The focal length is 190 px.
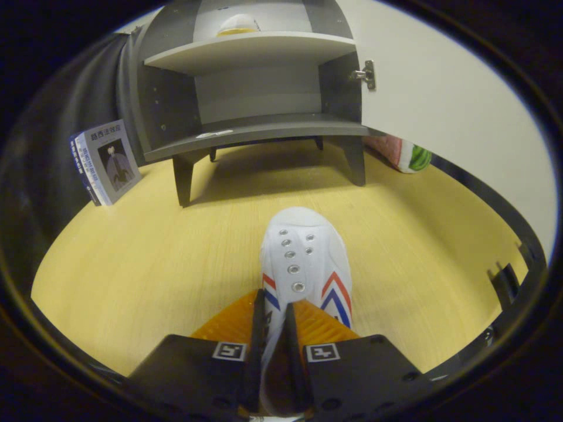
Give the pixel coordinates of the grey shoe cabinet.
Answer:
[254,99]

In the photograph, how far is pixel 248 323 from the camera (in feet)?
0.308

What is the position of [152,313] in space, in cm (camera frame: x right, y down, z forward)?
(-15.0, 13.4, 15.3)

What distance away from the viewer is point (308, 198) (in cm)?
32.2

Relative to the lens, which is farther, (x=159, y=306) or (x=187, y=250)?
(x=187, y=250)

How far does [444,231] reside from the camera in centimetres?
23.0

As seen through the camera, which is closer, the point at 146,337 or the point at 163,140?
the point at 146,337

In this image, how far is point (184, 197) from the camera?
12.89 inches

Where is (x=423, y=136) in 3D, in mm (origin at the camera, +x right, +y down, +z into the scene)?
(149, -93, 146)

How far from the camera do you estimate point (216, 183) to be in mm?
393

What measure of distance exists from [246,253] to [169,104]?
0.342 meters

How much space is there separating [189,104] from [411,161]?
0.546 meters

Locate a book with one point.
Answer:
[107, 161]

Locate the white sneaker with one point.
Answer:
[306,264]

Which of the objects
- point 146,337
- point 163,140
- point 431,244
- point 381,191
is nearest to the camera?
point 146,337

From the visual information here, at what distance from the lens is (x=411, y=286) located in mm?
167

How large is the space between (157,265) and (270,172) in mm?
307

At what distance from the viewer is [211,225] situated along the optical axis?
0.913 feet

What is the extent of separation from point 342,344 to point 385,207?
0.927ft

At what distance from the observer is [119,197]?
40.0cm

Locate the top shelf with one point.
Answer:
[247, 50]
